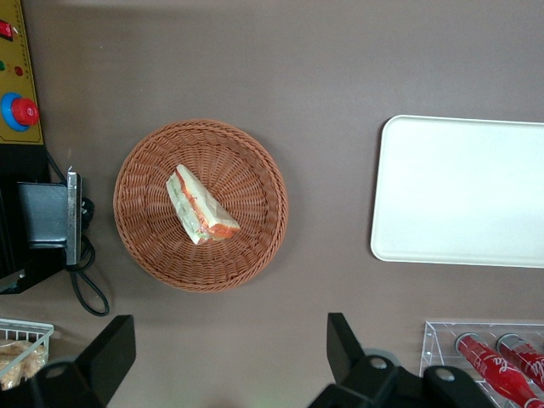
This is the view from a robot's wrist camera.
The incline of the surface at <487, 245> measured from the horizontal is 0°.
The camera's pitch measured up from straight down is 9°.
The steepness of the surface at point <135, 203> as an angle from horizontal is 58°.
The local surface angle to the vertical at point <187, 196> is 47°.
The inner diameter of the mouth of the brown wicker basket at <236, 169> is 10.8 inches.
